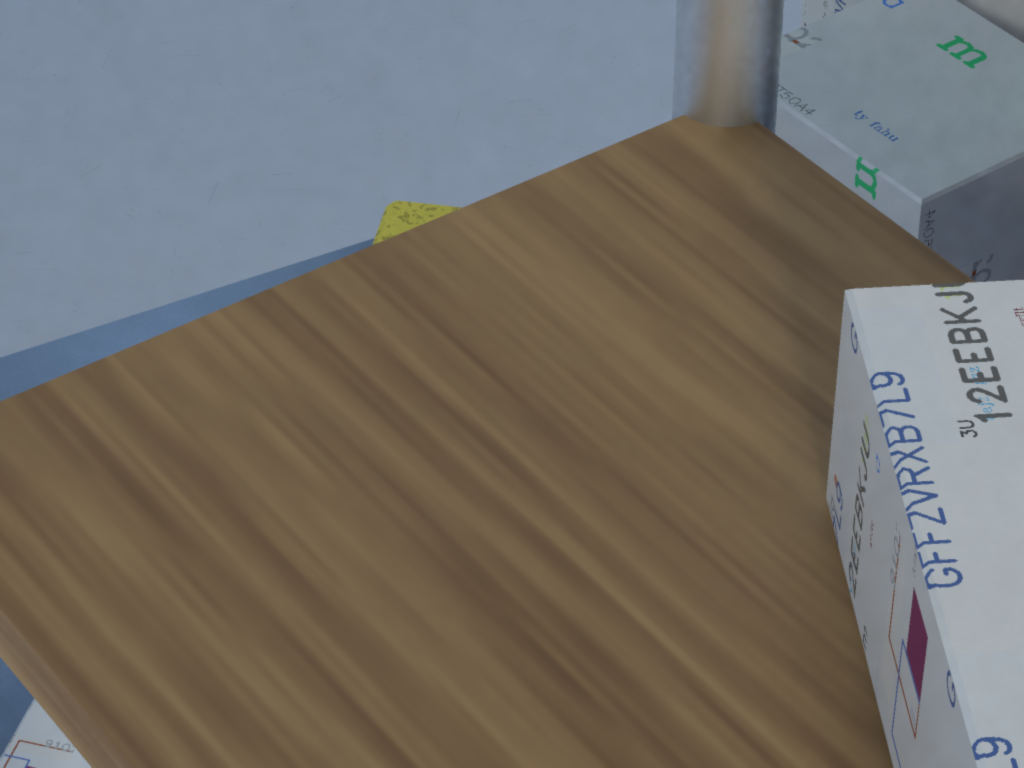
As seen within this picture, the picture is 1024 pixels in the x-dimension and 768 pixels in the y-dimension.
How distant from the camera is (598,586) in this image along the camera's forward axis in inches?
15.88

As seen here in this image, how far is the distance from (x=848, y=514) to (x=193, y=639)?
8.7 cm

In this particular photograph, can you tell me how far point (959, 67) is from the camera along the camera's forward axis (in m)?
0.725

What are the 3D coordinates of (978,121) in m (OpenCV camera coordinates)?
(0.109, -0.061, 0.708)

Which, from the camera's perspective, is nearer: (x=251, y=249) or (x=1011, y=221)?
(x=1011, y=221)

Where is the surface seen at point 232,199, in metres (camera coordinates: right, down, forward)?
(-0.223, -0.147, 2.417)

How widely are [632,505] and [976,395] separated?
60mm

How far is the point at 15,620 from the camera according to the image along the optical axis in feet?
1.307

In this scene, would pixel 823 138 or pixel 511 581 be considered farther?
pixel 823 138

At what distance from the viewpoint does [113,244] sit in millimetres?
2372

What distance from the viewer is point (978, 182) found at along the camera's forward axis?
2.273 feet

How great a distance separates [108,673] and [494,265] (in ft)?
0.327

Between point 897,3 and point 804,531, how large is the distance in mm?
358

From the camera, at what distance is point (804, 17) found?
0.812 metres

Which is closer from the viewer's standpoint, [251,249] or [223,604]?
[223,604]

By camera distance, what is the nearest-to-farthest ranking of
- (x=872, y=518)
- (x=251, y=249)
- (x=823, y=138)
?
1. (x=872, y=518)
2. (x=823, y=138)
3. (x=251, y=249)

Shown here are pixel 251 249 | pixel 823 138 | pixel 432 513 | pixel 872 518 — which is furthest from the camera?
pixel 251 249

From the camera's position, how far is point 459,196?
7.942 feet

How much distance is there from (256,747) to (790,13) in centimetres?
229.3

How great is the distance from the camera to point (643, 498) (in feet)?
1.368

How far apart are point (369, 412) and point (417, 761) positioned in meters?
0.068

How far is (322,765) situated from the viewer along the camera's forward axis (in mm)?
378

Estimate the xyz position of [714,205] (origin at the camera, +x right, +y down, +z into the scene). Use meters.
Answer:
(0.031, -0.028, 0.469)
